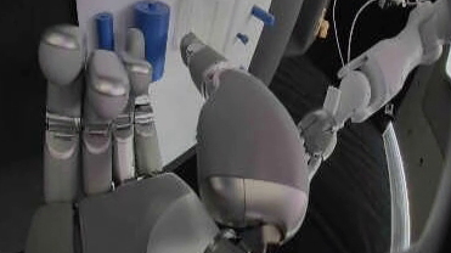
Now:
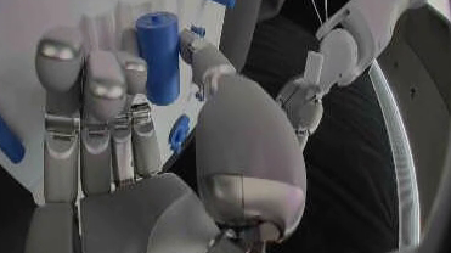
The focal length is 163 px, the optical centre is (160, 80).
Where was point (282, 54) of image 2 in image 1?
[303, 95]
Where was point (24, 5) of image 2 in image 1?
out of view
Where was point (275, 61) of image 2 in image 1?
[295, 101]
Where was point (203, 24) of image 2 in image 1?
[244, 36]
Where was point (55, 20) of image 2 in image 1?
out of view
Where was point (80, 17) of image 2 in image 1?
out of view
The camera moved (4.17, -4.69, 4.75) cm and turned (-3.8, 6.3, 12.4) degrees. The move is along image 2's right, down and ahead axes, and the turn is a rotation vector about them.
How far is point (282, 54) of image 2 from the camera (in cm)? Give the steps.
In image 1: (303, 95)
Lens distortion: too large to triangulate
Depth ≈ 146.8 cm
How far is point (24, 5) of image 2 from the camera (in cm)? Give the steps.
In image 1: out of view, so can't triangulate
Depth ≈ 7.9 cm
